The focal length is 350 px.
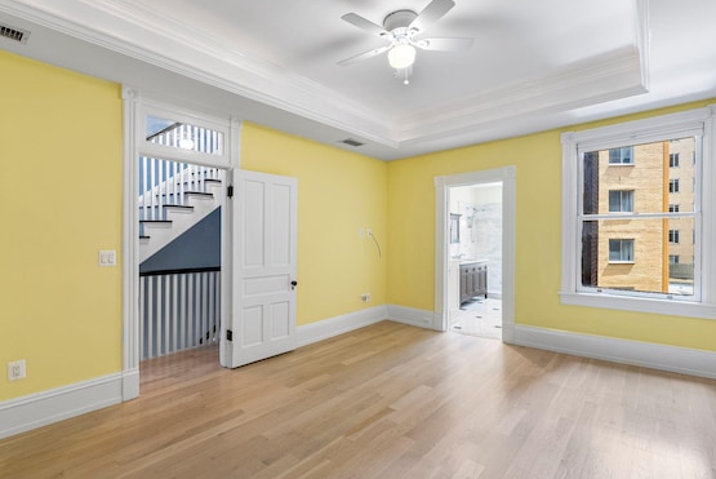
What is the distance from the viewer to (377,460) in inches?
88.4

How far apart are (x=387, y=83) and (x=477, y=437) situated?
3.49 m

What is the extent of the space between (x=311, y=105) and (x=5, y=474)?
384 centimetres

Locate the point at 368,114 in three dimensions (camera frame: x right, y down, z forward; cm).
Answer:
(13, -167, 469)

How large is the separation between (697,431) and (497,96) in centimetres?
355

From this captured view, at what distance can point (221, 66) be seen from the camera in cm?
309

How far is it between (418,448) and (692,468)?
64.5 inches

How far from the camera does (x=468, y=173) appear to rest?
16.9ft

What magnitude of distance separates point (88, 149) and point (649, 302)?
18.6 feet

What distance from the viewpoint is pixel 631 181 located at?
4137 millimetres

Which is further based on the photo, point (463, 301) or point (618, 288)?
point (463, 301)

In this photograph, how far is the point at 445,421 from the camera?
274 centimetres

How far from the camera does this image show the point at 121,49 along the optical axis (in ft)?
8.02

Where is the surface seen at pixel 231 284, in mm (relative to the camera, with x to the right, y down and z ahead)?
(-1401, 497, 3790)

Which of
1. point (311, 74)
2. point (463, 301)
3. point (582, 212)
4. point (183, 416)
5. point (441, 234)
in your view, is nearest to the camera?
point (183, 416)

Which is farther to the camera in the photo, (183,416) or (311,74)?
(311,74)

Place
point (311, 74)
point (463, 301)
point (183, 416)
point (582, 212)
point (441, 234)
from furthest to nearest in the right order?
point (463, 301) > point (441, 234) > point (582, 212) > point (311, 74) > point (183, 416)

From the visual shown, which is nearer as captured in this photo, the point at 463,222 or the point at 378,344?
the point at 378,344

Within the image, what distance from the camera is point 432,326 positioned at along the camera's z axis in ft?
17.9

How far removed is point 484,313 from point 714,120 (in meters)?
4.11

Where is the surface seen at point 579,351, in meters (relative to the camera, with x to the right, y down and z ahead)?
(2.61, 1.33, 4.28)

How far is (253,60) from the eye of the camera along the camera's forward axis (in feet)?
10.8

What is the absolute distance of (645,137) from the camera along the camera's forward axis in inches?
156
